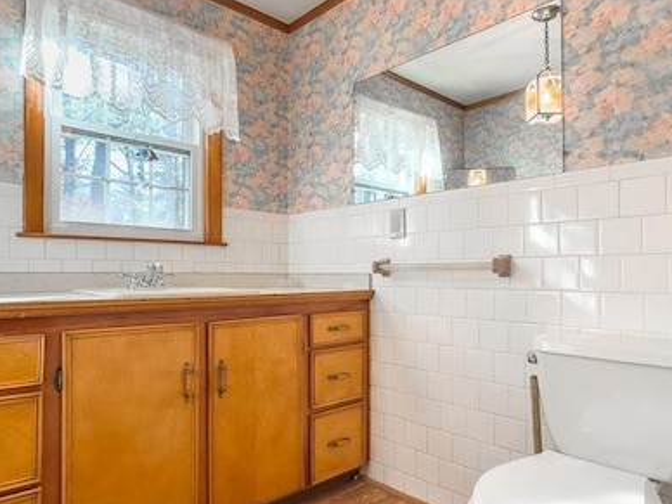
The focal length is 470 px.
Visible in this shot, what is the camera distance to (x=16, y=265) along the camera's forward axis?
5.89ft

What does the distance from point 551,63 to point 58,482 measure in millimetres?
2086

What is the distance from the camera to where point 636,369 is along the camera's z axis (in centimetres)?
126

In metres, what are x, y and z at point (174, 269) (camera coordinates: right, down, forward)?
(-0.80, 0.09, 2.27)

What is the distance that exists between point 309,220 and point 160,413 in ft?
4.51

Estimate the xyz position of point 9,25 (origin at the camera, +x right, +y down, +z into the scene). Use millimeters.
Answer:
(-1295, -895, 1816)

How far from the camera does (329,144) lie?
2525mm

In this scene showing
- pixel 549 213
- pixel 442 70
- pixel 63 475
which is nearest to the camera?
pixel 63 475

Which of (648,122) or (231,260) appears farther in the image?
(231,260)

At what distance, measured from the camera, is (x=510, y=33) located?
1.81 m

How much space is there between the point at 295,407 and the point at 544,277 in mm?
1091

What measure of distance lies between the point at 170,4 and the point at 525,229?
6.39 feet

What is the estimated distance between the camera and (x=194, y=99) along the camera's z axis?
2271mm

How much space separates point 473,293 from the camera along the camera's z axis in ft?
6.18

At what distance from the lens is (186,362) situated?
1601mm

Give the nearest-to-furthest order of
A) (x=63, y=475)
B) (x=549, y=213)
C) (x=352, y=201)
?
(x=63, y=475) → (x=549, y=213) → (x=352, y=201)

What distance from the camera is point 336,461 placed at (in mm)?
2097

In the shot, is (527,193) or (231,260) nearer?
(527,193)

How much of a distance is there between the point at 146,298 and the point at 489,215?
129 cm

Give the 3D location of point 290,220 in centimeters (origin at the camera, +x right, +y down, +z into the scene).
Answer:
(-28, -18, 276)

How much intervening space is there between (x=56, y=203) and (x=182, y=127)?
719mm

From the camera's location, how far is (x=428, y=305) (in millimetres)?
2036

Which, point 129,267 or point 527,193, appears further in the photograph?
point 129,267
